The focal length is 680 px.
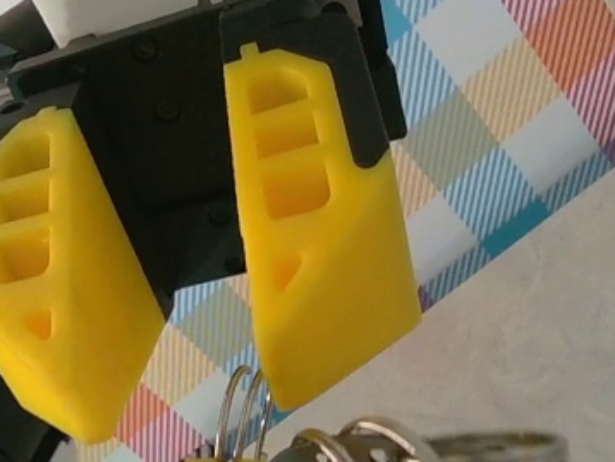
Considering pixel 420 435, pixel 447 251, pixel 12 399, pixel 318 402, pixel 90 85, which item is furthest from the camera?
pixel 447 251

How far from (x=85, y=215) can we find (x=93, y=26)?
5.3cm

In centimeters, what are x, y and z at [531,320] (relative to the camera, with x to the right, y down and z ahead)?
(21.3, 8.7, 68.2)

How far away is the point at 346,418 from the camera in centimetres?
74.7

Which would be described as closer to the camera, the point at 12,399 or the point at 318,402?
the point at 12,399

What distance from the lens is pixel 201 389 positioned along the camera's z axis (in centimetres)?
86.4

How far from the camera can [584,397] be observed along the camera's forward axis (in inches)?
22.69

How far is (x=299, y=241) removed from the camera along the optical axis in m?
0.10

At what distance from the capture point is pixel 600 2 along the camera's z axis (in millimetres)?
784

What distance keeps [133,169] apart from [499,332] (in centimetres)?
59.7

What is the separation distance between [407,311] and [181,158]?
0.236 feet

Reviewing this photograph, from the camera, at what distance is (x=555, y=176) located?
2.784 ft

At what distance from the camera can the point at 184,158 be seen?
16.0 centimetres

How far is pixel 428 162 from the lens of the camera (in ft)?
2.67

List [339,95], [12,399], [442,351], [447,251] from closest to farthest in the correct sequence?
[339,95] < [12,399] < [442,351] < [447,251]

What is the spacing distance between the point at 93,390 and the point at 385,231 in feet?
0.17

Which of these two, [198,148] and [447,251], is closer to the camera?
[198,148]

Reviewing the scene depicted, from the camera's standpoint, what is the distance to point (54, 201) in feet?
0.39

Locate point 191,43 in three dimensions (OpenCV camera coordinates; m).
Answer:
(-0.025, -0.041, 0.146)

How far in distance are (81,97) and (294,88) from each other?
50mm

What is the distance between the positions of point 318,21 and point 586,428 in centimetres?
51.1

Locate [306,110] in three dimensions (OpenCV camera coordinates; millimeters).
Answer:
(0, -21, 118)

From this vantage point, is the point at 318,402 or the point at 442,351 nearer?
the point at 442,351
